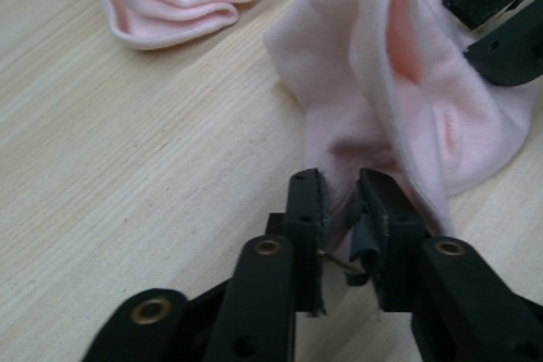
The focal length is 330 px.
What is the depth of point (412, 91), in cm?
9.4
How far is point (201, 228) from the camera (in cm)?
11.3
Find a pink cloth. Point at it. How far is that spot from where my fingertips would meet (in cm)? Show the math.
Where the fingertips would meet: at (338, 202), depth: about 11.4 cm
Pink cloth: at (154, 24), depth: about 12.6 cm
Forward = object depth - fingertip depth = 12.6 - 11.4 = 1.2 cm
Right of the fingertips: about -7.0 cm
Down from the fingertips: about -6.8 cm
Total distance = sqrt(forward^2 + right^2 + down^2) = sqrt(1.2^2 + (-7.0)^2 + (-6.8)^2) = 9.8 cm
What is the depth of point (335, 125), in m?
0.097
